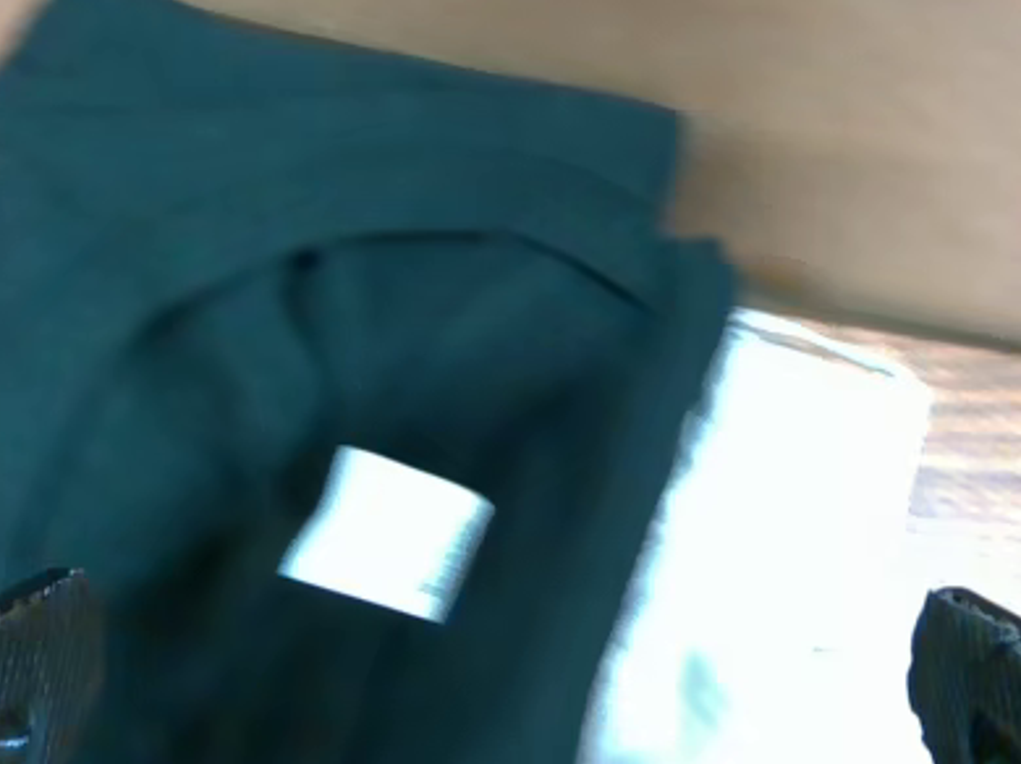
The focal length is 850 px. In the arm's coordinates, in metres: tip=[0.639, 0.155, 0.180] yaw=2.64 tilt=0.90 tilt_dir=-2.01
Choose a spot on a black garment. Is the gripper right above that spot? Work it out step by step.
Black garment: pixel (302, 247)
Going straight down, the gripper lands at: (539, 664)
Gap right in the image ≈ -0.050 m
Gap up in the image ≈ 0.084 m
Image right, in the arm's axes = (cos(yaw), sin(yaw)) = (cos(2.64), sin(2.64)) = (-0.877, 0.481)
Image up, in the arm's axes = (-sin(yaw), cos(yaw)) = (-0.481, -0.877)
Move = gap right · image right + gap up · image up = -0.050 · (-0.877, 0.481) + 0.084 · (-0.481, -0.877) = (0.003, -0.098) m
New position = tip + move = (0.639, 0.155) + (0.003, -0.098) = (0.642, 0.057) m
Distance to move = √(0.003² + (-0.098)²) = 0.098 m
Lined up (within 0.02 m)? 0.098 ≥ 0.02, so no
